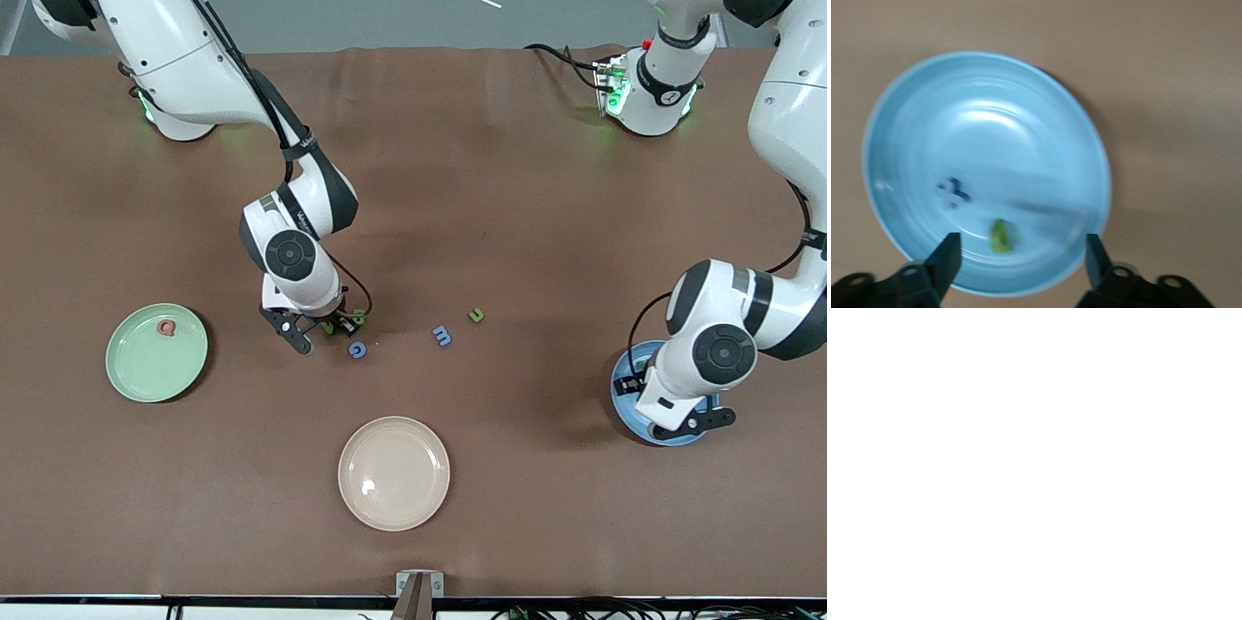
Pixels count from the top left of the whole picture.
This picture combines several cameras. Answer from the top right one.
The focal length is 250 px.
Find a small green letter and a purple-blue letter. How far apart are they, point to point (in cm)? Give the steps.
Small green letter: pixel (1001, 236), depth ≈ 21.3 cm
Purple-blue letter: pixel (951, 192), depth ≈ 21.4 cm
Offset in the image plane ≈ 5.7 cm
Depth offset = 21.4 − 21.3 = 0.1 cm
Straight-line distance = √(offset in the image plane² + depth offset²) = √(5.7² + 0.1²) = 5.7 cm
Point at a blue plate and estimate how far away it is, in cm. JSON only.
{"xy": [985, 128], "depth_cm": 20.2}
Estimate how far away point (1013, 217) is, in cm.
21.6
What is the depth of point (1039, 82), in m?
0.169
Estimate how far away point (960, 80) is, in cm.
18.8
